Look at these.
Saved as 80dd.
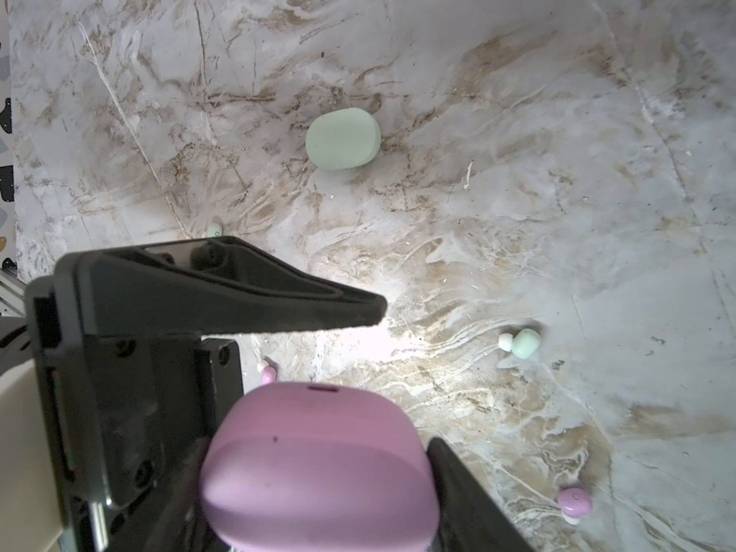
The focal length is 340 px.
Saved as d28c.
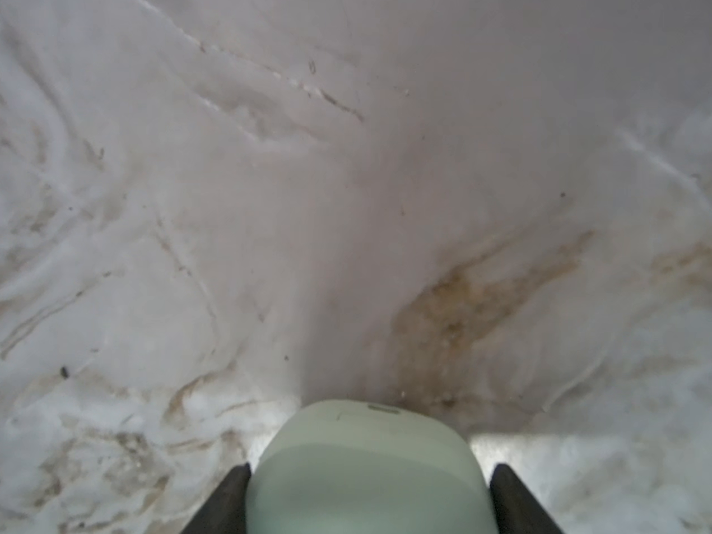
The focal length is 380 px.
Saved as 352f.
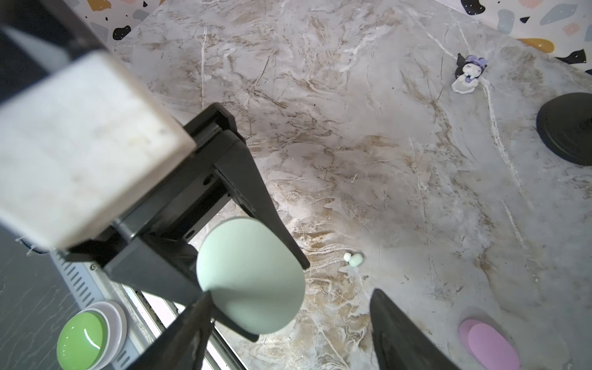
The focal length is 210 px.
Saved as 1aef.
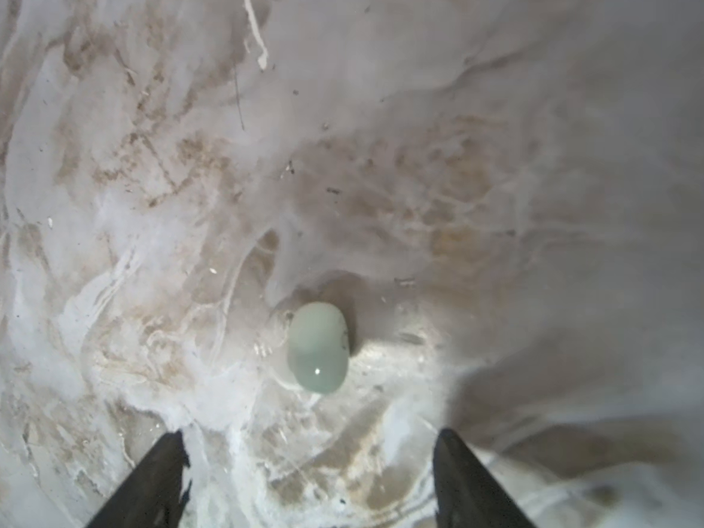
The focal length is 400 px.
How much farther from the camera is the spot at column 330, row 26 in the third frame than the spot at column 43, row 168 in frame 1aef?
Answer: 30.9 cm
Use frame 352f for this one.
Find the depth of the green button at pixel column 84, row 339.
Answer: roughly 29.6 cm
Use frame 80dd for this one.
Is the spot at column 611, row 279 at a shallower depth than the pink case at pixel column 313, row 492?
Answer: no
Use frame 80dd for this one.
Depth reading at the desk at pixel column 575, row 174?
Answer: roughly 24.6 cm
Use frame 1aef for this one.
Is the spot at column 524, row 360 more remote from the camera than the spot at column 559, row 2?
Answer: yes
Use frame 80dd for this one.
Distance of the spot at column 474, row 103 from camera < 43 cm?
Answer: yes
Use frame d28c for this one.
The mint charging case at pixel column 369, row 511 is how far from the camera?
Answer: roughly 7.9 cm
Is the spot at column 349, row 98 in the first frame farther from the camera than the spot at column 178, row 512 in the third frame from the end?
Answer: yes
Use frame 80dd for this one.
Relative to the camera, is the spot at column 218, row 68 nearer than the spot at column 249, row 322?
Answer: no
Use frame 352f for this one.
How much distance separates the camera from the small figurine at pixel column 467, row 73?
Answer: roughly 34.8 cm
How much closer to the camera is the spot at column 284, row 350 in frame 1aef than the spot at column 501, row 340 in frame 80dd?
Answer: 15.5 cm
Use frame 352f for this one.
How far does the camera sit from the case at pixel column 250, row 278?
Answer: roughly 10.0 cm
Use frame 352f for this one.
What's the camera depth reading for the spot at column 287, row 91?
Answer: roughly 40.9 cm
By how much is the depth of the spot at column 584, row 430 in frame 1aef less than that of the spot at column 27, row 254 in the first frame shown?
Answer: 36.0 cm
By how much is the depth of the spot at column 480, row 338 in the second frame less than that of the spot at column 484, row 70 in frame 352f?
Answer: 27.5 cm
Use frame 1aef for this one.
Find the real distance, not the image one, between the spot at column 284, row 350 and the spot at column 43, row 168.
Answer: roughly 10.7 cm
